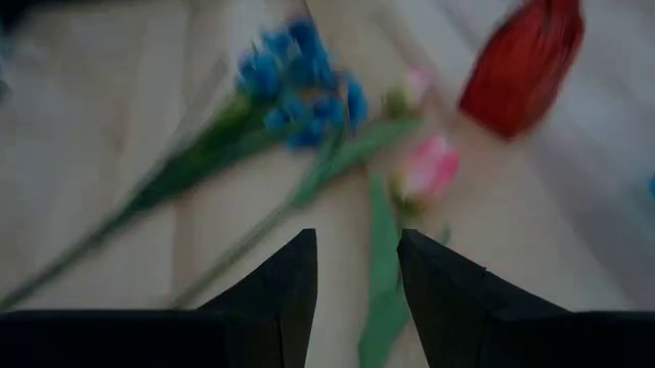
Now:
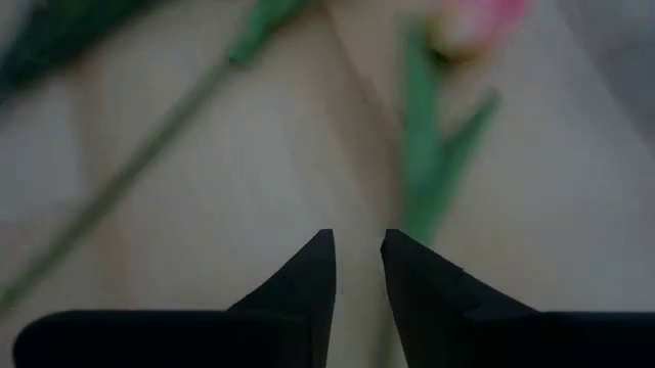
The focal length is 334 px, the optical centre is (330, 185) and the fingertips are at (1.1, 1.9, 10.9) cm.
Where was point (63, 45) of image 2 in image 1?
[182, 183]
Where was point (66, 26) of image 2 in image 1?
[187, 171]
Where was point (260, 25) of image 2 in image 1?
[315, 180]
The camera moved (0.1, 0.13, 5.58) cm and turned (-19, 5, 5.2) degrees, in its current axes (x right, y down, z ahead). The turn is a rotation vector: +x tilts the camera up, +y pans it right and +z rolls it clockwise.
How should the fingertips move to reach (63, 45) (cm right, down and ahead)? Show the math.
In image 1: (182, 183)
Lens distortion: small
With the camera's turn undone = (182, 183) rotated by (19, -5, -5.2) degrees = (131, 82)
Disparity in x = 131 - 63 = 68 px
Pixels from centre = 131 - 330 = -199 px
Depth = (focal length × move right - pixels from centre × move ahead) / disparity = (334 × 0.1 - (-199) × 5.58) / 68 = (33.4 - (-1110.42)) / 68 = 1143.82 / 68 = 16.8 cm
Right of the camera ≈ -13.6 cm
Down from the camera ≈ -7.1 cm
Offset = (right, down, depth) - fingertips = (-13.6, -7.1, 16.8) - (1.1, 1.9, 10.9) = (-14.7, -9.0, 5.9) cm
Between the fingers? no
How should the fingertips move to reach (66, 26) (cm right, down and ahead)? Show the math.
In image 1: (187, 171)
Lens distortion: small
With the camera's turn undone = (187, 171) rotated by (19, -5, -5.2) degrees = (133, 67)
Disparity in x = 133 - 66 = 67 px
Pixels from centre = 133 - 330 = -197 px
Depth = (focal length × move right - pixels from centre × move ahead) / disparity = (334 × 0.1 - (-197) × 5.58) / 67 = (33.4 - (-1099.26)) / 67 = 1132.66 / 67 = 16.9 cm
Right of the camera ≈ -13.5 cm
Down from the camera ≈ -8.2 cm
Offset = (right, down, depth) - fingertips = (-13.5, -8.2, 16.9) - (1.1, 1.9, 10.9) = (-14.6, -10.1, 6.0) cm
Between the fingers? no
